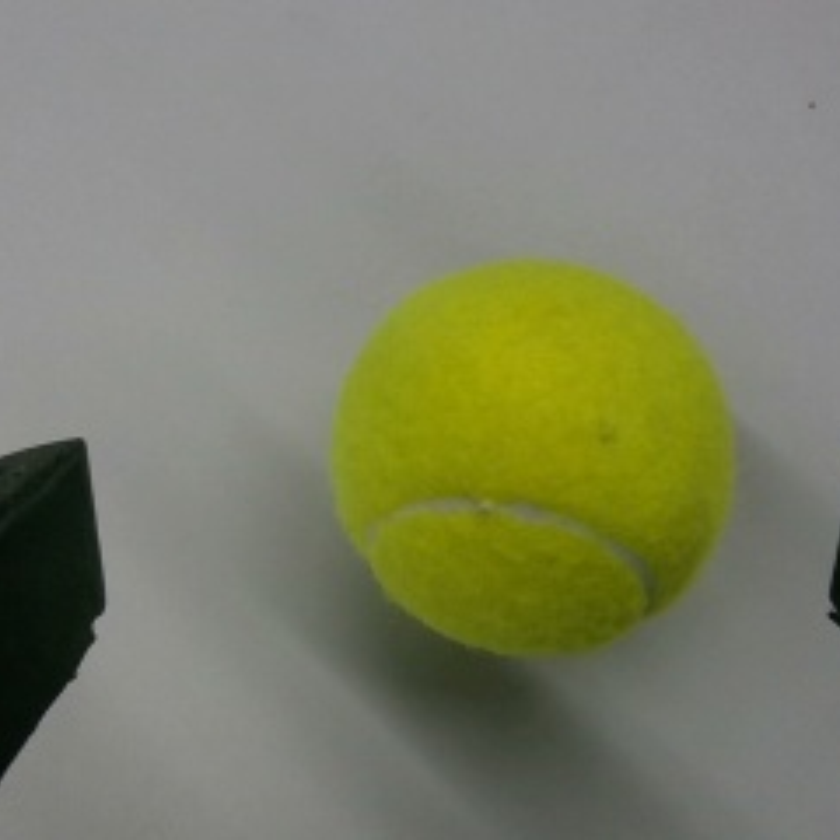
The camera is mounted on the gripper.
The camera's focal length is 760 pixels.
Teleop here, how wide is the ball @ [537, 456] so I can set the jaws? Approx. 5.8 centimeters.
